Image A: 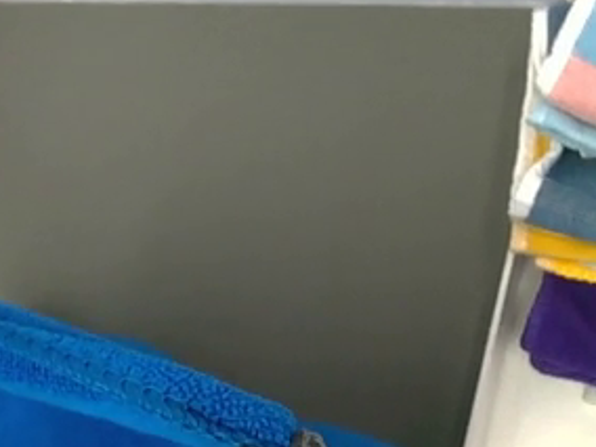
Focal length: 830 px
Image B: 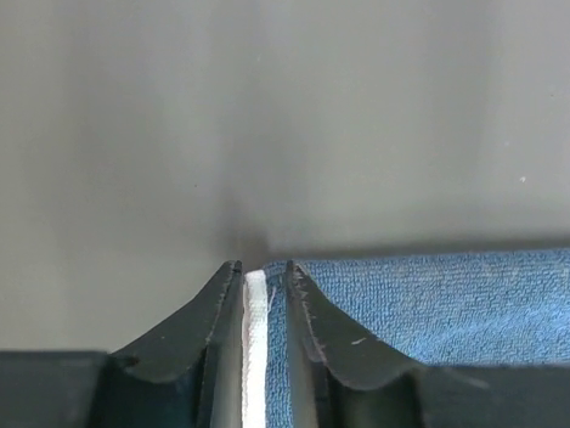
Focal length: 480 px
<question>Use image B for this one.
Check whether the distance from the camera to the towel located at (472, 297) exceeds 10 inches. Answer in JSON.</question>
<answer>{"answer": false}</answer>
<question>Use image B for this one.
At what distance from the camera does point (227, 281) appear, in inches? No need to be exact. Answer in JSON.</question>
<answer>{"answer_in": 5}</answer>
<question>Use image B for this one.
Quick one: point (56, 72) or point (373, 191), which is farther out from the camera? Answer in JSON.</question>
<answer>{"answer": "point (373, 191)"}</answer>
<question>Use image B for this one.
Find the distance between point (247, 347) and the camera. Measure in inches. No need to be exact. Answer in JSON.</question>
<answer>{"answer_in": 6}</answer>
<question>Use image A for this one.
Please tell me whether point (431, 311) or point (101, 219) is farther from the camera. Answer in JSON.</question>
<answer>{"answer": "point (101, 219)"}</answer>
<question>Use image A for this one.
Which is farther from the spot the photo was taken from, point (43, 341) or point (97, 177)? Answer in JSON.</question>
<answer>{"answer": "point (97, 177)"}</answer>
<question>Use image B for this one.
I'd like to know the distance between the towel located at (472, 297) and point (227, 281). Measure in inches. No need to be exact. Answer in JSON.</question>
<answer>{"answer_in": 4}</answer>
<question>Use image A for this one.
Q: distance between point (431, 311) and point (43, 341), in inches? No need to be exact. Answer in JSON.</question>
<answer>{"answer_in": 11}</answer>
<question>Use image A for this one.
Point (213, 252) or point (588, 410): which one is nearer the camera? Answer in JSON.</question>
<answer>{"answer": "point (588, 410)"}</answer>
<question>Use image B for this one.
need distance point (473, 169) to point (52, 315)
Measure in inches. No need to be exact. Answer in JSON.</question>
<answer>{"answer_in": 6}</answer>
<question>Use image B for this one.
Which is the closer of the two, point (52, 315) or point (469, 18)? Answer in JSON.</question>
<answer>{"answer": "point (52, 315)"}</answer>
